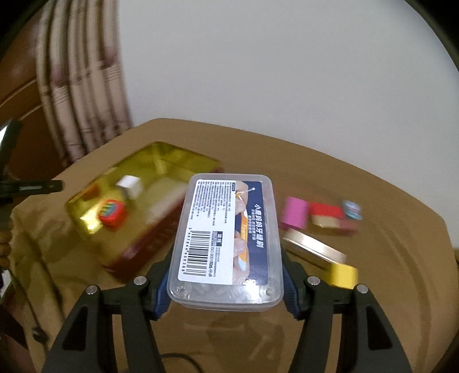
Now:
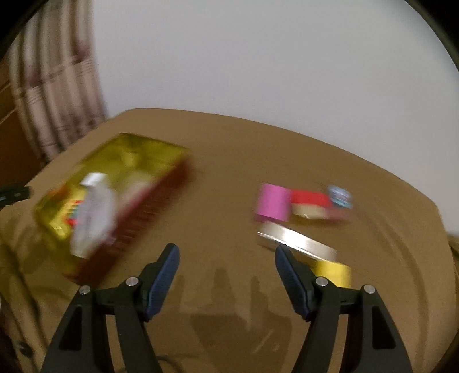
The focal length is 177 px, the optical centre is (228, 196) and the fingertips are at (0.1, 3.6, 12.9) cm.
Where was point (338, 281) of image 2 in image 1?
[349, 282]
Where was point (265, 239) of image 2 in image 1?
[288, 242]
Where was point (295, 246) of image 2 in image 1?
[312, 250]
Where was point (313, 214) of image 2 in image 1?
[328, 224]
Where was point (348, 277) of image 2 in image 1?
[356, 278]
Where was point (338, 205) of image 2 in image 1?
[351, 217]
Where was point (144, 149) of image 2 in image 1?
[175, 157]
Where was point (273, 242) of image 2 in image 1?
[295, 246]
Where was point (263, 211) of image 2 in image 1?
[286, 220]
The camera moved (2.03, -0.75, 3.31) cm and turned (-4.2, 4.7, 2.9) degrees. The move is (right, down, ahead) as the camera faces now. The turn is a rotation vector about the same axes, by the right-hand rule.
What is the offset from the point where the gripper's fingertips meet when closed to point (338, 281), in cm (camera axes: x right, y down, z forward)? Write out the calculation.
Match in image 1: (349, 282)
Lens distortion: noticeable, but triangulation still works here
With the camera's turn undone = (349, 282) rotated by (4.2, -4.7, -2.9) degrees = (329, 257)
Disparity in y = 257 − 281 = -24 px
Pixels from centre = 257 − 196 = 61 px
Depth = (focal length × move down − pixels from centre × move ahead) / disparity = (177 × (-0.75) − 61 × 3.31) / (-24) = (-132.75 − 201.91) / (-24) = -334.66 / (-24) = 13.9 cm
Right of the camera ≈ 11.2 cm
Down from the camera ≈ 8.6 cm
Offset = (right, down, depth) − fingertips = (11.2, 8.6, 13.9) − (0.1, 3.6, 12.9) = (11.1, 5.0, 1.0) cm
Would the fingertips close on that exact spot? no
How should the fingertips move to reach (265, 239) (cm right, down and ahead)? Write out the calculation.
Match in image 1: (288, 242)
Lens distortion: too large to triangulate
Depth ≈ 20.0 cm
Right of the camera ≈ 4.4 cm
Down from the camera ≈ 5.0 cm
Offset = (right, down, depth) − fingertips = (4.4, 5.0, 20.0) − (0.1, 3.6, 12.9) = (4.3, 1.4, 7.1) cm
Would the fingertips close on that exact spot? no
